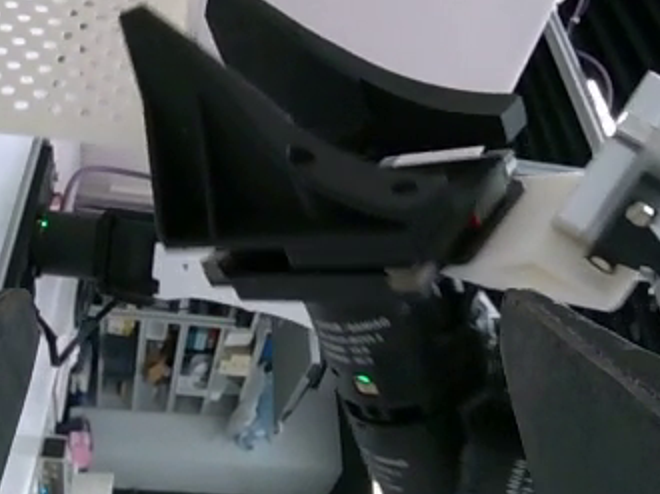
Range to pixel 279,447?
~5.778 m
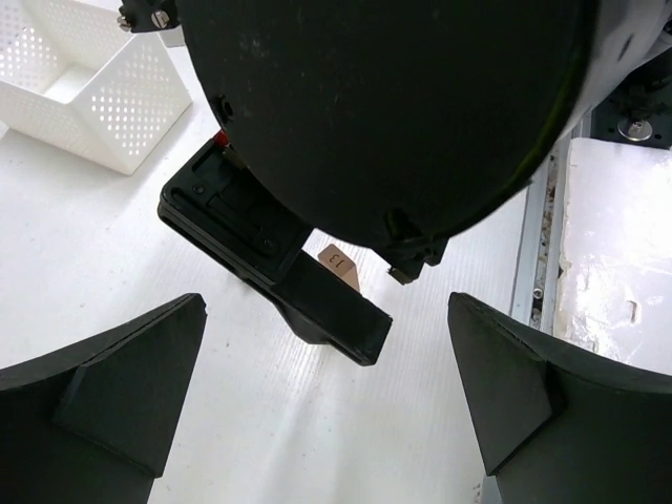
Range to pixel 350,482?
~0.289 m
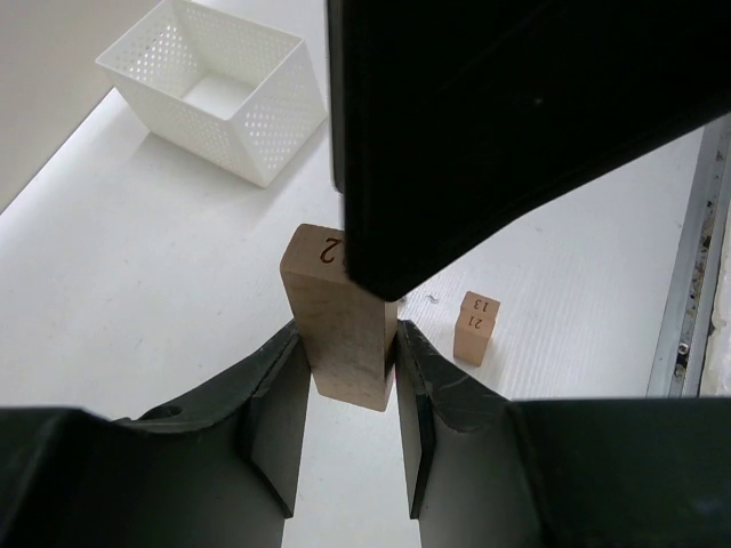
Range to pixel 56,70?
~0.530 m
